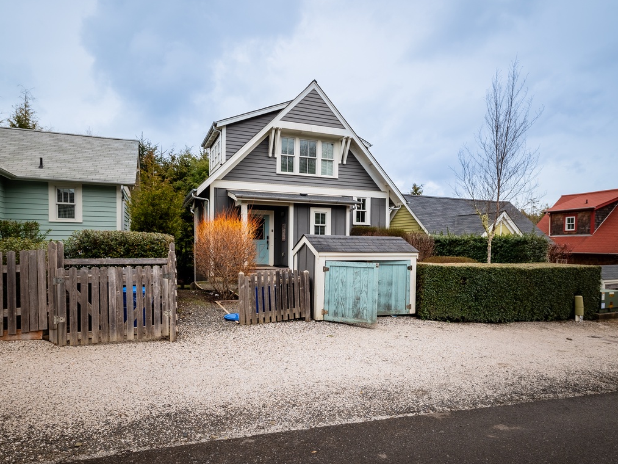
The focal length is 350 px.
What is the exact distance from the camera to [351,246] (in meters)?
9.41

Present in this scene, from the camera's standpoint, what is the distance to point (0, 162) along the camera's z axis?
1249 cm

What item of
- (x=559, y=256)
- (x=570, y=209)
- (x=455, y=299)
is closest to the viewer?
(x=455, y=299)

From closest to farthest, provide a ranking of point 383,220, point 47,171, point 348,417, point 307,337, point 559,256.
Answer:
point 348,417 < point 307,337 < point 47,171 < point 383,220 < point 559,256

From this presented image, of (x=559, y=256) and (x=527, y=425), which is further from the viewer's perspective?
(x=559, y=256)

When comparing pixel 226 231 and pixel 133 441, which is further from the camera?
pixel 226 231

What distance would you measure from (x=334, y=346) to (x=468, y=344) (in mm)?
3019

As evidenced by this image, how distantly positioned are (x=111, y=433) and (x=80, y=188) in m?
12.5

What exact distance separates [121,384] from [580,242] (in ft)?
104

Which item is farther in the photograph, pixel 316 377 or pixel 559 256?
pixel 559 256

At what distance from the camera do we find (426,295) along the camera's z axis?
9946 millimetres

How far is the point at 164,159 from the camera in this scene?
32605 millimetres

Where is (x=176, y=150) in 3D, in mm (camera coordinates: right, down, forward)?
(-13124, -8066, 34301)

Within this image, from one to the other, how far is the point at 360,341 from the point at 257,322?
2.51 m

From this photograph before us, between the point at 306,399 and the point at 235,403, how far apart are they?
91cm

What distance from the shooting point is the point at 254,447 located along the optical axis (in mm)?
3422

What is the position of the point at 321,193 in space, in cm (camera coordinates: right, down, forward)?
(56, -185, 1678)

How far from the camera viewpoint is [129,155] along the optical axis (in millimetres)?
15328

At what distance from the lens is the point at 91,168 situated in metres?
13.6

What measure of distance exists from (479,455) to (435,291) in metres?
6.71

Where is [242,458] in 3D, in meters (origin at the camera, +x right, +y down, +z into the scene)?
(-0.61, 2.06, 3.22)

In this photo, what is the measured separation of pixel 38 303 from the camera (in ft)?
19.9

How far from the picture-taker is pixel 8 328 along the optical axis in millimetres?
5948
